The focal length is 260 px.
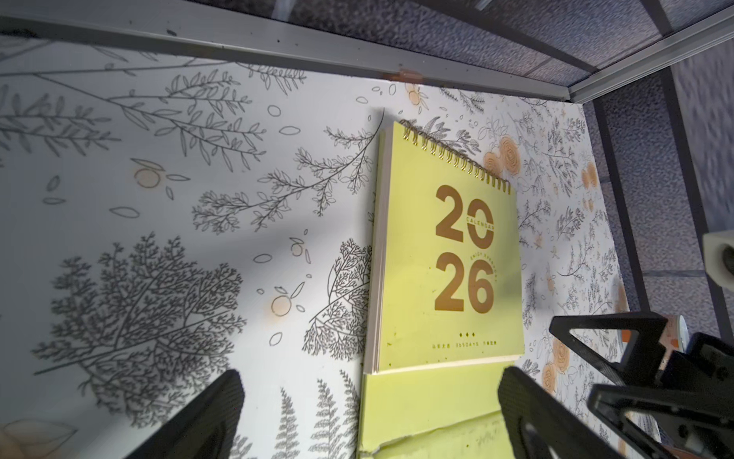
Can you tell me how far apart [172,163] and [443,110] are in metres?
0.193

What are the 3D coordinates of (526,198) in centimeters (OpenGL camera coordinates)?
(17.1, 3.1, -28.3)

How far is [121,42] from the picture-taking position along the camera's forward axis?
0.383 feet

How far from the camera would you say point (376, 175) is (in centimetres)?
17.0

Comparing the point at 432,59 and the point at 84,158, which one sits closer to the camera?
the point at 84,158

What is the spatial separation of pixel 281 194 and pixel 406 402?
12.9cm

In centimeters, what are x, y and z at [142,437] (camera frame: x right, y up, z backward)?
(-7.9, -6.9, -9.4)

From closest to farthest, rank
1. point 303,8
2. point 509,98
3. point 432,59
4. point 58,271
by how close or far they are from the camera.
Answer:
point 58,271 → point 303,8 → point 432,59 → point 509,98

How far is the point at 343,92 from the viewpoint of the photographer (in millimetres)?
164

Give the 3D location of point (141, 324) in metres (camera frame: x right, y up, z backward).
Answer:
(-0.083, -0.033, -0.098)

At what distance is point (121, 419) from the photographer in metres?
0.092

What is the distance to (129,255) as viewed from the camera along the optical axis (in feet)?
0.322

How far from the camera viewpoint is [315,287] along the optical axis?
138 millimetres

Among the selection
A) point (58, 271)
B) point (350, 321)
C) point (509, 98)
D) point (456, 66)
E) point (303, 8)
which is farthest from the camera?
point (509, 98)

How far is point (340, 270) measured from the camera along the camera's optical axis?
0.147m

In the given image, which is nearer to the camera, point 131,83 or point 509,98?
point 131,83

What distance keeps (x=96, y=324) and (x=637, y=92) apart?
0.701 meters

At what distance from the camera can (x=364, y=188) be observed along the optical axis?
163 millimetres

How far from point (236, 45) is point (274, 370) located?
0.154 m

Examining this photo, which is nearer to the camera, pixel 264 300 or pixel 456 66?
pixel 264 300

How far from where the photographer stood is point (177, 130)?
0.366 ft

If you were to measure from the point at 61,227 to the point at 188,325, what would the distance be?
0.051 m

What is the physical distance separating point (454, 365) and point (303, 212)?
13.4cm
